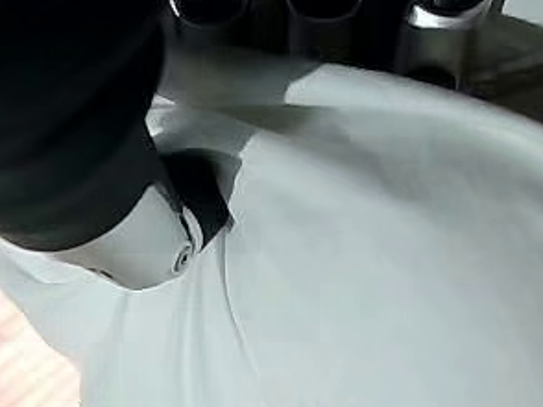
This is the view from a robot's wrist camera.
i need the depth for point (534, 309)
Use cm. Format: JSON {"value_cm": 9}
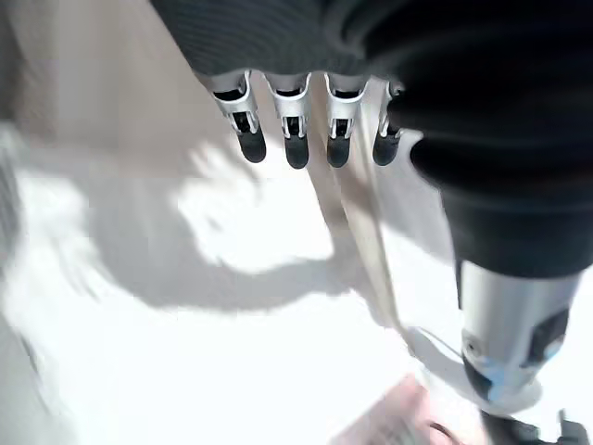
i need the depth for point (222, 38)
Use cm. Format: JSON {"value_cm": 7}
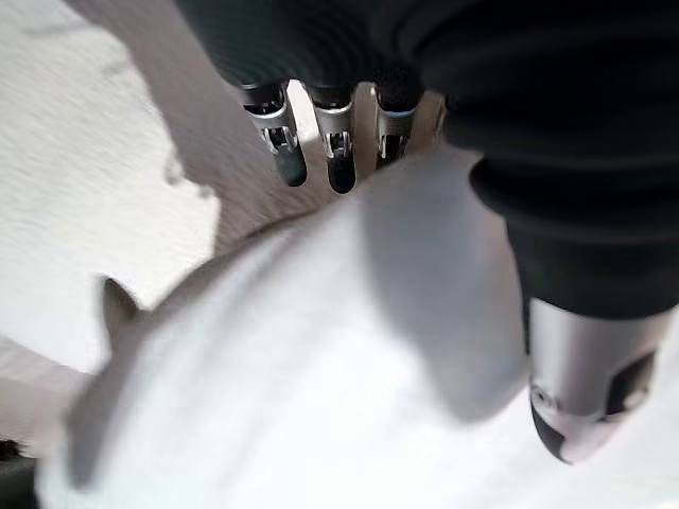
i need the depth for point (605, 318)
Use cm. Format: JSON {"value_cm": 7}
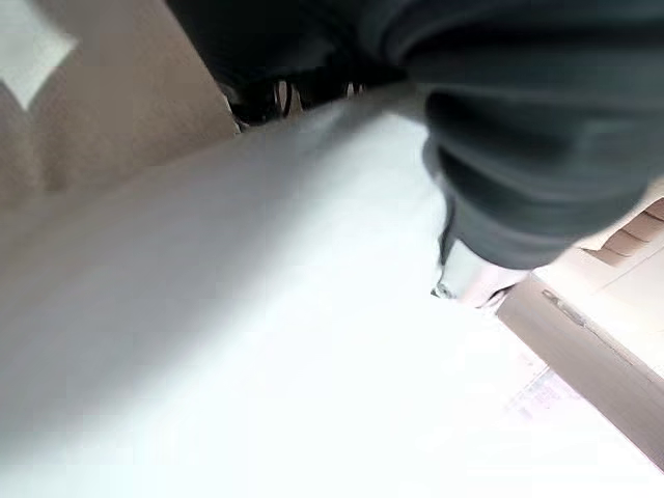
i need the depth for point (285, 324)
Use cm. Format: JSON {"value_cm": 11}
